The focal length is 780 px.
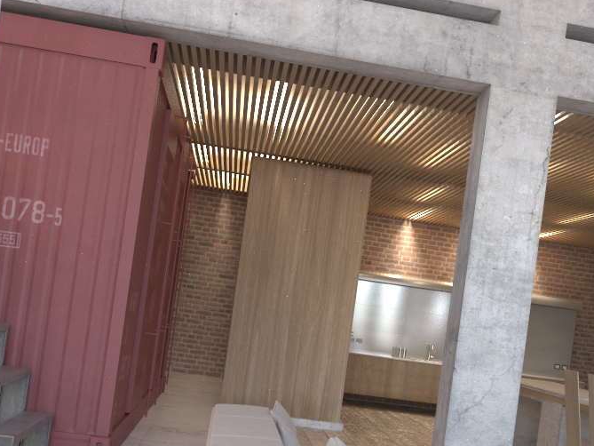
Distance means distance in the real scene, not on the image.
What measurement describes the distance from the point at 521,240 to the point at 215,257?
8257 mm

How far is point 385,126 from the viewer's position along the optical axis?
24.9ft

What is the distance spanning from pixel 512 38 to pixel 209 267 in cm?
837

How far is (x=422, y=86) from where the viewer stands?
6.22 meters

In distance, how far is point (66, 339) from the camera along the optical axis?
219 inches

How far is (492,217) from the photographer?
5.80 metres

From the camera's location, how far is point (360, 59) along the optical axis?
5.84m

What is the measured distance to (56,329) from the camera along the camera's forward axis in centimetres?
557

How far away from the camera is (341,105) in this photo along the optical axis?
279 inches

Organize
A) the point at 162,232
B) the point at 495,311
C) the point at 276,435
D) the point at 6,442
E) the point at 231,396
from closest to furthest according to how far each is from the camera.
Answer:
the point at 276,435, the point at 6,442, the point at 495,311, the point at 162,232, the point at 231,396

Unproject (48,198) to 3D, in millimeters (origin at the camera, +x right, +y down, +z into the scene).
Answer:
(-1761, -165, 5664)

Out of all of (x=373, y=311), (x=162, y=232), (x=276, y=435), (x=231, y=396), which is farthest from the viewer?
(x=373, y=311)

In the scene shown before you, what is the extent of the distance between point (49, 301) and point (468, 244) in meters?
3.08

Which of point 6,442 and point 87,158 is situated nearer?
point 6,442

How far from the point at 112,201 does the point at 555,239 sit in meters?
9.77

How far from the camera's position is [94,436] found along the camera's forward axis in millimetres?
5463

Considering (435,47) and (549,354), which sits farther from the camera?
(549,354)

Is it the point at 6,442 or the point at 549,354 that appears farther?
the point at 549,354

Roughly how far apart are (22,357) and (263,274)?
4.27 meters

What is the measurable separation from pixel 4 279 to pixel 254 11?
260 centimetres

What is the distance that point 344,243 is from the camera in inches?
379

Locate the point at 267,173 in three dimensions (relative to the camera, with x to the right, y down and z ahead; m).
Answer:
(-0.35, -0.59, 9.65)

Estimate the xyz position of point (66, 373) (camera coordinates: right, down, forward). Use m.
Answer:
(-1.64, 1.07, 5.54)
